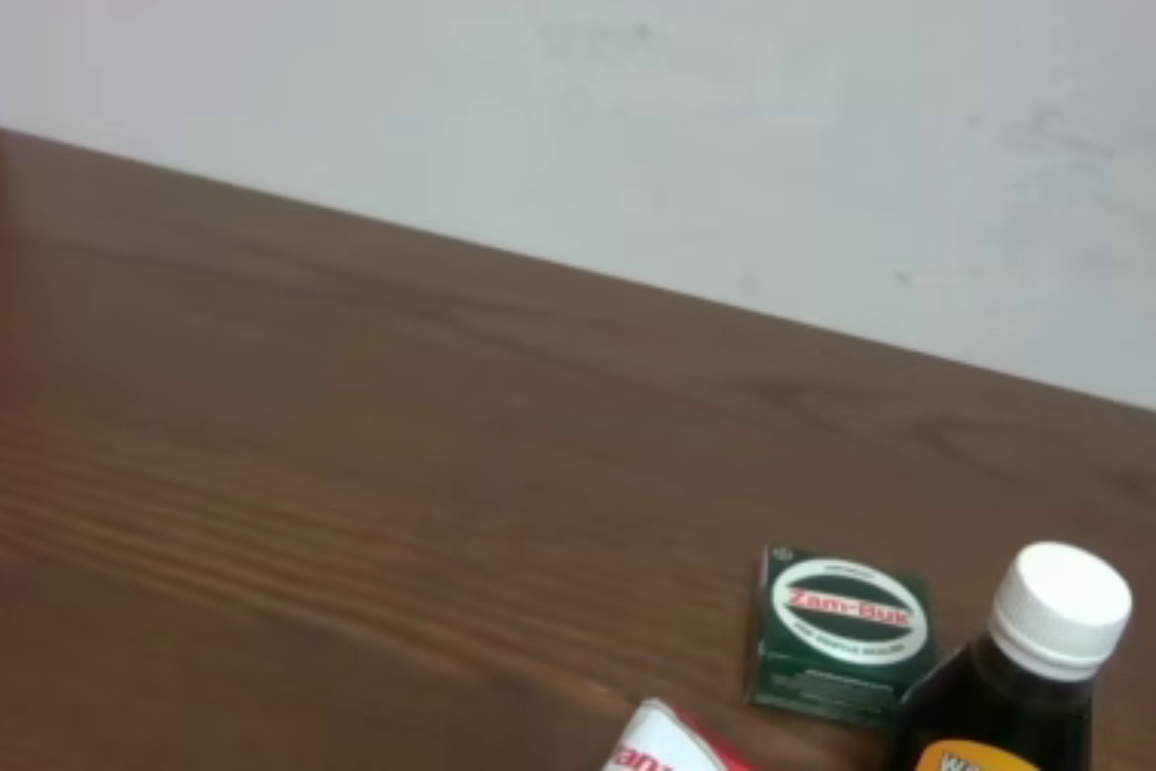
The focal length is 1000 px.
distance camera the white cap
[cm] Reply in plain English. Along the camera's viewing axis, the white cap is 23.0 centimeters out.
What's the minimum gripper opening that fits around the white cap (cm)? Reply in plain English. To grasp the white cap, the gripper must open about 2.8 centimeters.
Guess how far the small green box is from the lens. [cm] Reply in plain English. The depth at the small green box is 33.5 centimeters.
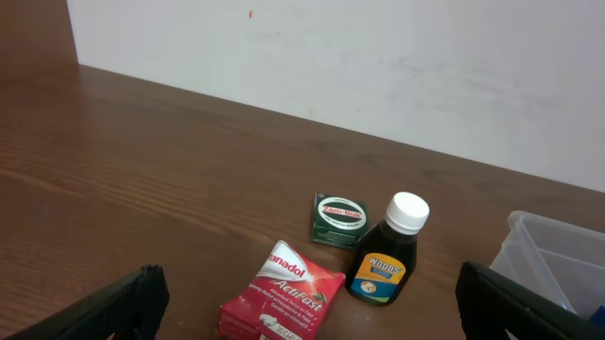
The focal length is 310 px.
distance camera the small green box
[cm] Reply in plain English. Along the camera's viewing axis, the small green box is 33.5 centimeters out.
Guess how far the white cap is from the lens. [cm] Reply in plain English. The depth at the white cap is 23.0 centimeters.
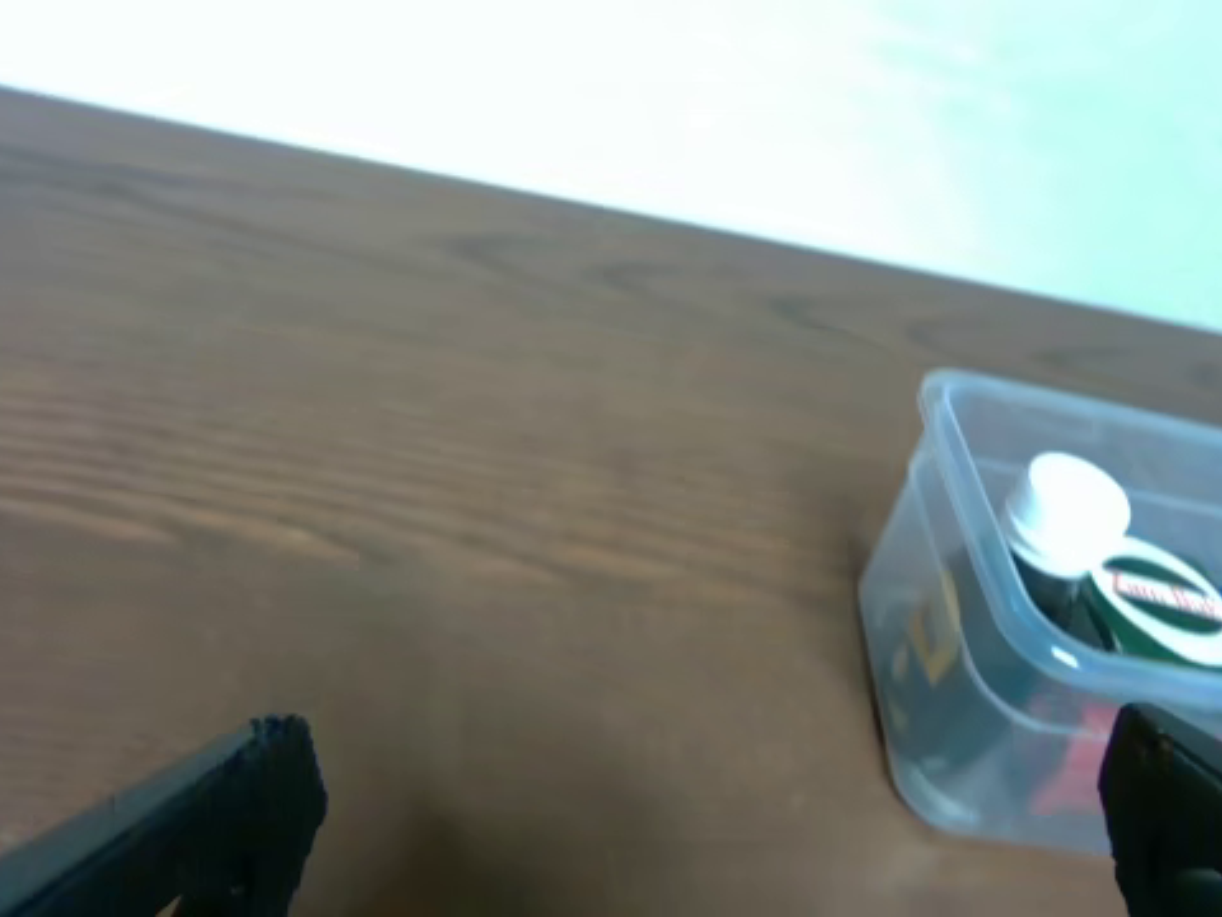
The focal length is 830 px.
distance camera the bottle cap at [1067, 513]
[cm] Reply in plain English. Along the camera's viewing axis, the bottle cap at [1067, 513] is 22.1 centimeters out.
